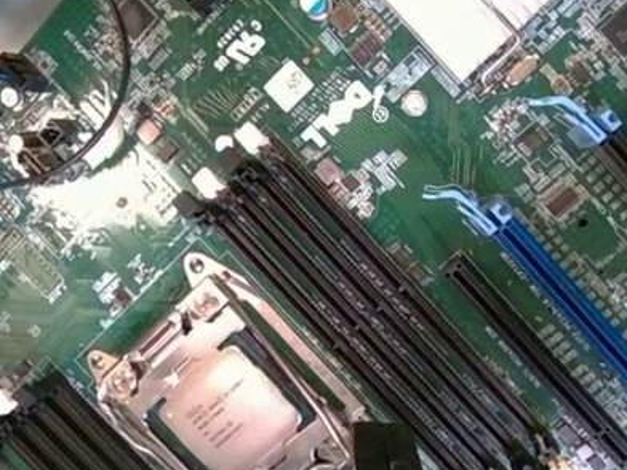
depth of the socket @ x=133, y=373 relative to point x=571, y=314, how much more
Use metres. ~0.035 metres
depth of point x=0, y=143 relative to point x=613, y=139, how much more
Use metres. ~0.046 metres
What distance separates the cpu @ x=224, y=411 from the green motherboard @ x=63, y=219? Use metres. ~0.091 metres
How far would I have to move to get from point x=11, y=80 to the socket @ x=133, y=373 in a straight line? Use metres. ~0.109 metres
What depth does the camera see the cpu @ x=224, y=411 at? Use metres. ~0.224 metres
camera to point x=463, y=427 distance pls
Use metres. ~0.213 metres
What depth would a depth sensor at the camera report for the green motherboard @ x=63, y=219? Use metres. ~0.232 metres
